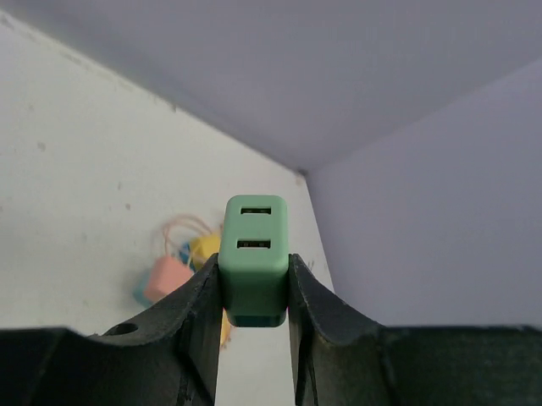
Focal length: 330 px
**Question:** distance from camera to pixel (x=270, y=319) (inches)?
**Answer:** 5.3

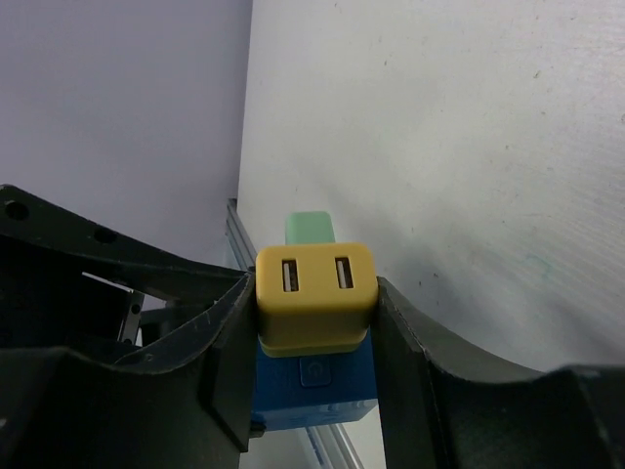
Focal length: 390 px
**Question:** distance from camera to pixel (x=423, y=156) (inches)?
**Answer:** 8.9

